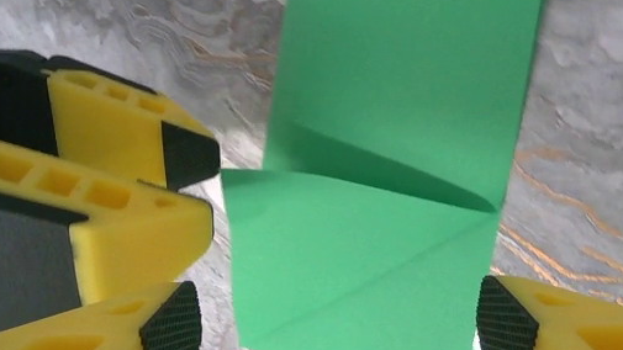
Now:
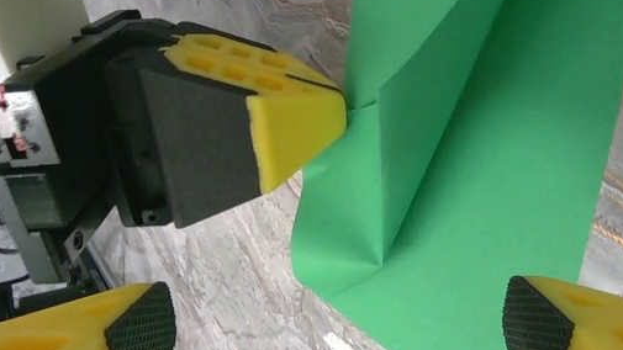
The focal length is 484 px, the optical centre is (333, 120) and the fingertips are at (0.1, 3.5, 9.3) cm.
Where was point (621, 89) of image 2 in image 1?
[511, 158]
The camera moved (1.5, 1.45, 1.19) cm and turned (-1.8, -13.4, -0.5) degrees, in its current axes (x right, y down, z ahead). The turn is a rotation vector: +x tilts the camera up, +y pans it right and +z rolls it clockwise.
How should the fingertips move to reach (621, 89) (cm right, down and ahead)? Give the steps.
Match in image 1: (511, 158)
Lens distortion: small
Corrected for the turn = (511, 158) rotated by (1.8, 13.4, 0.5) degrees = (654, 149)
Disparity in y = 149 - 89 = 60 px
Pixels from centre = 149 - 120 = 29 px
Depth = (focal length * move down - pixels from centre * move ahead) / disparity = (484 * 1.45 - 29 * 1.19) / 60 = (701.8 - 34.51) / 60 = 667.29 / 60 = 11.1 cm
Right of the camera = (x - centre x) * depth / focal length = (621 - 333) * 11.1 / 484 = 6.6 cm
Down from the camera = (y - centre y) * depth / focal length = (89 - 120) * 11.1 / 484 = -0.7 cm
From the fingertips = (right, down, depth) - fingertips = (6.6, -0.7, 11.1) - (0.1, 3.5, 9.3) = (6.5, -4.2, 1.8) cm
Is that point where the fingertips would close? no
